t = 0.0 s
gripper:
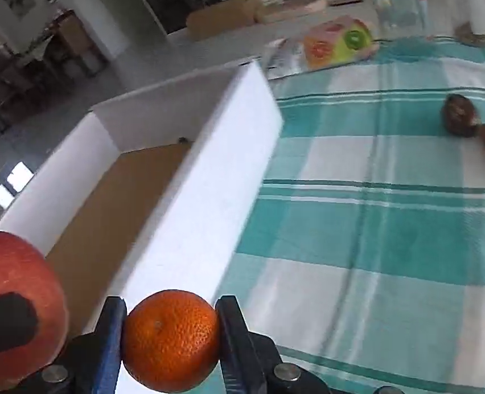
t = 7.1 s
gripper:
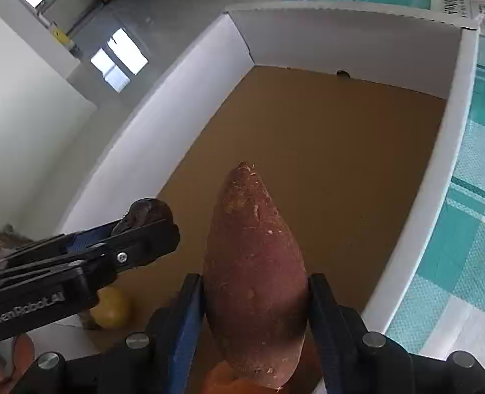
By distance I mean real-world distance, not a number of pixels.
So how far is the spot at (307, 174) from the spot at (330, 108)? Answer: Approx. 88mm.
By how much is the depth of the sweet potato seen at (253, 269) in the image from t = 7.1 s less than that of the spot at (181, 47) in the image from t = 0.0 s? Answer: 2835mm.
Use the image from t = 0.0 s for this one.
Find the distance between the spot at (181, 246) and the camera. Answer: Approx. 263mm.
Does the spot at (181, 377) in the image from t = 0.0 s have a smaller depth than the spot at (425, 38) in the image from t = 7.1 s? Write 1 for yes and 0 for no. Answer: 1
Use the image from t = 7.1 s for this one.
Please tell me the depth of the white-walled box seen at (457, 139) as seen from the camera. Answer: Approx. 158mm.
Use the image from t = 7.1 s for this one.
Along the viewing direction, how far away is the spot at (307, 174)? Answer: Approx. 304mm.
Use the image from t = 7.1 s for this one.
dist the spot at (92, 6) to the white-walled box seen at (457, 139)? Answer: Approx. 5577mm.
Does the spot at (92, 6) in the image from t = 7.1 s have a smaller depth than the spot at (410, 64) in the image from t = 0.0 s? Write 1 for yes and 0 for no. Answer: 0
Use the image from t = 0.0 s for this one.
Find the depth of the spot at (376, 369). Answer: Approx. 208mm.
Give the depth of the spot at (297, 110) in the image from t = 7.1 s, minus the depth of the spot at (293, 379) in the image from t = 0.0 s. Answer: 271mm.
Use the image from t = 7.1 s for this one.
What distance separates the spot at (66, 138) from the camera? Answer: Approx. 1760mm.
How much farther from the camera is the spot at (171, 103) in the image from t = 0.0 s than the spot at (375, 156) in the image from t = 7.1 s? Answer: 196mm.
